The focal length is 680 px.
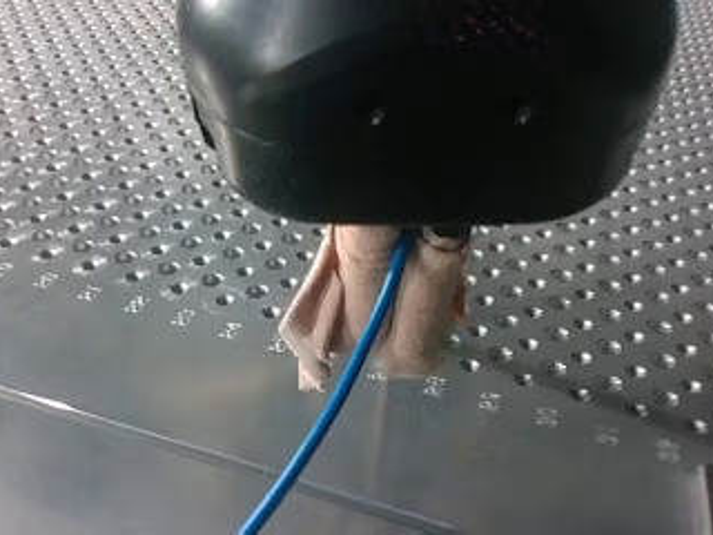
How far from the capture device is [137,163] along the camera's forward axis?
34.7 cm

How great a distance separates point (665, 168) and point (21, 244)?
0.334 m

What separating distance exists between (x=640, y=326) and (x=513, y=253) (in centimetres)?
6.3

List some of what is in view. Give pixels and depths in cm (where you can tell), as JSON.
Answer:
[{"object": "thin blue cable", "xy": [339, 391]}, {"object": "perforated metal table", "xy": [38, 168], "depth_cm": 33.8}]

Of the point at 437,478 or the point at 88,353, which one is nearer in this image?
the point at 437,478

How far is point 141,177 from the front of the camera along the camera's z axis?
339 millimetres

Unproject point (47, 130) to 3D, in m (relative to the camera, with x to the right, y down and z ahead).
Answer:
(-0.167, -0.074, 0.370)

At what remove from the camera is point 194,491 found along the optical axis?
0.201m

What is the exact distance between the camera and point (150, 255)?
290 mm

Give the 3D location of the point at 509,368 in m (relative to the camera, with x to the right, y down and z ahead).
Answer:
(0.057, 0.038, 0.251)

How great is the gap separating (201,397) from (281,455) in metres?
0.037

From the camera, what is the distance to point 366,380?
0.242 m

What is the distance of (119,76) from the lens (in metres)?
0.431

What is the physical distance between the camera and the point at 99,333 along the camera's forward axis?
25.0cm

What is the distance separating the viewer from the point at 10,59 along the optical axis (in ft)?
1.430

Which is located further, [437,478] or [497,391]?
[497,391]

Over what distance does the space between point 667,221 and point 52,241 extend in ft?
0.951

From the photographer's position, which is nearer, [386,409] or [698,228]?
[386,409]
